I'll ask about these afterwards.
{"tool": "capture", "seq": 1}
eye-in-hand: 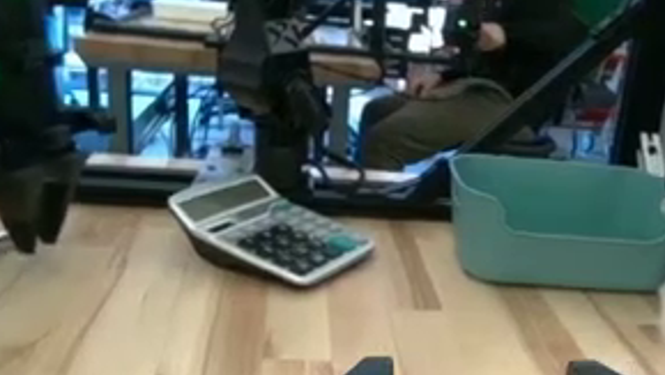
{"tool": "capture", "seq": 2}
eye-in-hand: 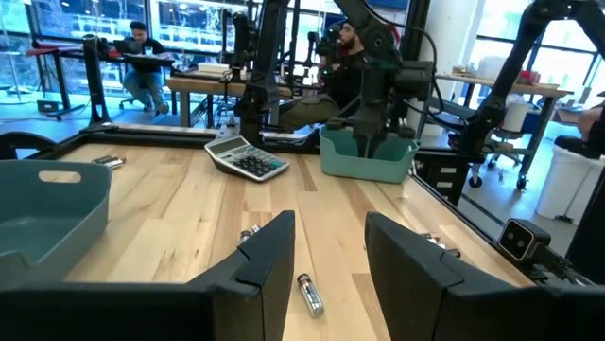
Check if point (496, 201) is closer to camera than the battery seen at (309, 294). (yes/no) No.
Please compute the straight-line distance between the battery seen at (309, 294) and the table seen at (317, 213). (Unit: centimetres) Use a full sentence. The table seen at (317, 213) lies at a distance from the battery seen at (309, 294) of about 18.4 cm.
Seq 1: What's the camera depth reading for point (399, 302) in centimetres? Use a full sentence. Point (399, 302) sits 56.0 cm from the camera.
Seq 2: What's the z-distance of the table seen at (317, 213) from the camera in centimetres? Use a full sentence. From the lens, the table seen at (317, 213) is about 48.3 cm away.
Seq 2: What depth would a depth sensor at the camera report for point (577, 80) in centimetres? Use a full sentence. Point (577, 80) appears at a camera distance of 339.2 cm.
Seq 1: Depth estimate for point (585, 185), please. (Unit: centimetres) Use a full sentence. The z-distance from the camera to point (585, 185) is 69.1 cm.
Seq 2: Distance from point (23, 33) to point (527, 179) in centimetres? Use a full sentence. Point (23, 33) lies at a distance from point (527, 179) of about 523.1 cm.
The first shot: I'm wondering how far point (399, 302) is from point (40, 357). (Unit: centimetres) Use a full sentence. Point (399, 302) lies at a distance from point (40, 357) of about 24.7 cm.
